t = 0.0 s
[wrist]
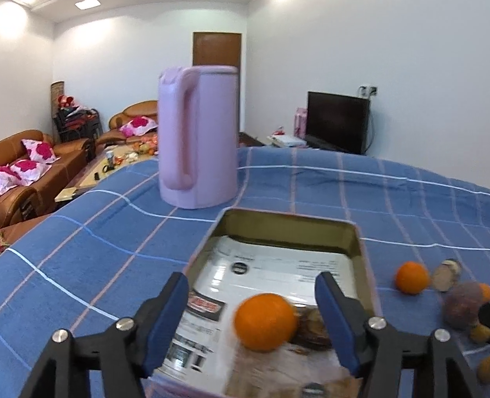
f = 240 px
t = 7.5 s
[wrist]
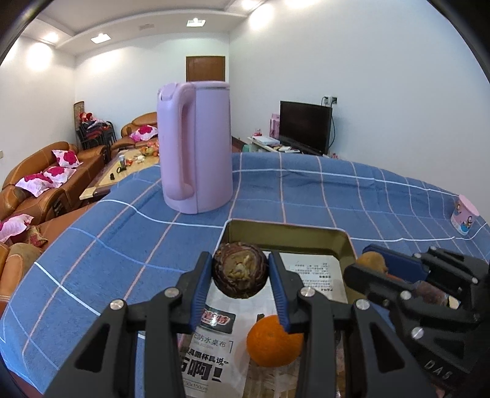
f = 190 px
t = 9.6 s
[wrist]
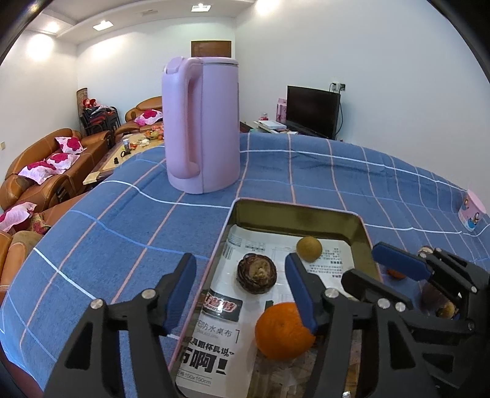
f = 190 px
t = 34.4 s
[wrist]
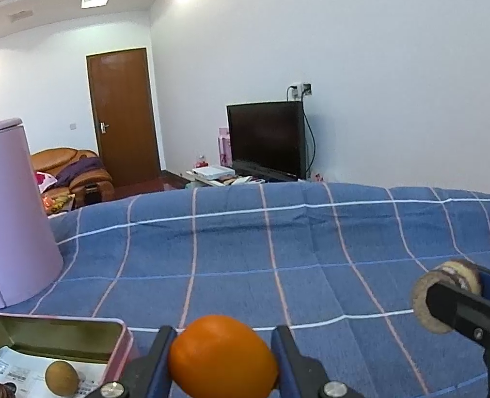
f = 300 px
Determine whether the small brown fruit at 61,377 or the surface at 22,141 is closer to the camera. The small brown fruit at 61,377
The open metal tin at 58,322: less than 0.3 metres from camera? Yes
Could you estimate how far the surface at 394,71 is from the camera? 1.1 metres
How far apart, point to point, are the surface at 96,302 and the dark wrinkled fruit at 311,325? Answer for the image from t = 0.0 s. 0.2 metres
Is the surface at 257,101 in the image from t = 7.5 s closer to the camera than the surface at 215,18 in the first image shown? Yes
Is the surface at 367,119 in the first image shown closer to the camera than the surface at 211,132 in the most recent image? Yes
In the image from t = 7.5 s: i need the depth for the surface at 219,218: 0.3 metres
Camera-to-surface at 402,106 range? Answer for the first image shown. 1.3 metres
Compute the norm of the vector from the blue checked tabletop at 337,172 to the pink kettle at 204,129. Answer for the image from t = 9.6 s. 0.3 metres
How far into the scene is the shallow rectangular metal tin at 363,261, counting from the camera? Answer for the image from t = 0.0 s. 0.2 metres
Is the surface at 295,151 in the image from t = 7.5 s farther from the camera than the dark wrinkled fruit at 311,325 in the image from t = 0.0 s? Yes
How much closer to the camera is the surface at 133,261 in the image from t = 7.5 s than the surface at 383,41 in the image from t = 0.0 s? 1.0 metres
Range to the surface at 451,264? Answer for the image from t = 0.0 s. 0.2 metres
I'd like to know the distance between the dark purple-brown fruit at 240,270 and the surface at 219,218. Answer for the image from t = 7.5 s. 0.2 metres
